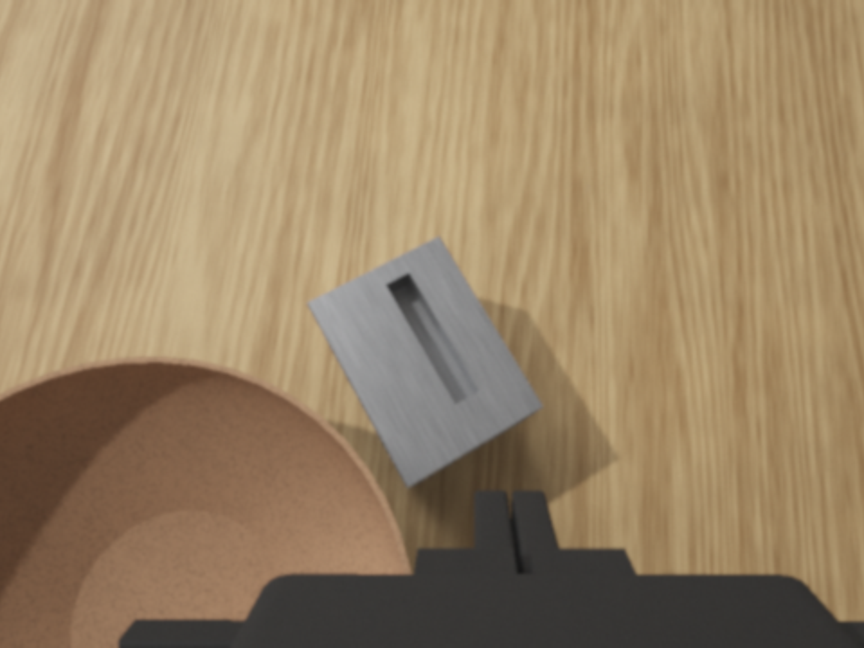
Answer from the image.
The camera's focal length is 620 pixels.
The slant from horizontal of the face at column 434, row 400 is 0 degrees.
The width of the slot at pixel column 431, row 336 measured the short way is 0.010 metres.
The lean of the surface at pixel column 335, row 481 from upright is 40 degrees.
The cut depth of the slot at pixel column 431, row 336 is 0.012 metres.
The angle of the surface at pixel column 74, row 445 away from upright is 47 degrees.
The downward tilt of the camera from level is 74 degrees.
